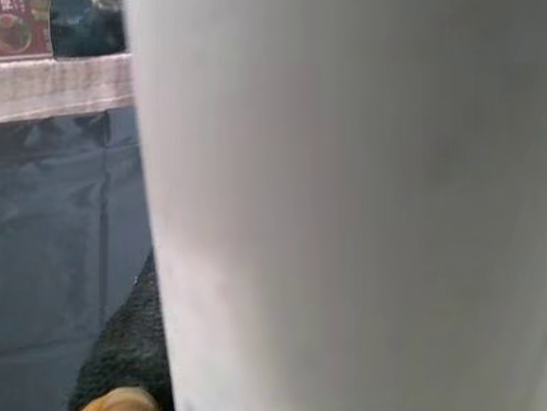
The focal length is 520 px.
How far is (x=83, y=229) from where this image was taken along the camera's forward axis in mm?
498

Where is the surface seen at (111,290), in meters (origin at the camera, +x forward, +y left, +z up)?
(0.413, 0.131, -0.069)

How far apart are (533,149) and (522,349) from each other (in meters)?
0.023

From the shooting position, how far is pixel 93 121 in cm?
77.1

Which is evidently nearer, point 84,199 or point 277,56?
point 277,56

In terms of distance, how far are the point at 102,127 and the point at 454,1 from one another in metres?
0.762

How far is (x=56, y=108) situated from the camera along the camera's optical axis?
4.059 feet

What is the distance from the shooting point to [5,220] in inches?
20.35

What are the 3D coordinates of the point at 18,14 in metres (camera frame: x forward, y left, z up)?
(1.155, 0.587, 0.440)

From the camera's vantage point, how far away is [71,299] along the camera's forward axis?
404mm

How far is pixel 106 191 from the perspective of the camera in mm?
568

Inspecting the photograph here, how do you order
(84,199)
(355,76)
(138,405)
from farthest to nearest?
(84,199), (138,405), (355,76)

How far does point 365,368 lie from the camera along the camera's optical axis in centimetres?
5.6

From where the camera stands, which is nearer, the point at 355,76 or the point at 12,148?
the point at 355,76

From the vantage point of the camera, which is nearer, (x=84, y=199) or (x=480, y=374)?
(x=480, y=374)

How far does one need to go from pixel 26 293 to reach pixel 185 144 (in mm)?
414

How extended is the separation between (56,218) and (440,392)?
0.521 m

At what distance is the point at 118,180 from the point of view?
59.3 centimetres

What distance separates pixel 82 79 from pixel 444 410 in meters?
1.308

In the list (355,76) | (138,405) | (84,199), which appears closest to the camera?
(355,76)

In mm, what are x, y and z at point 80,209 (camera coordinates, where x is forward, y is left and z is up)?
(534, 203, -4)

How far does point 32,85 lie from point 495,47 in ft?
4.361

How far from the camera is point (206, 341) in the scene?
6.2 centimetres
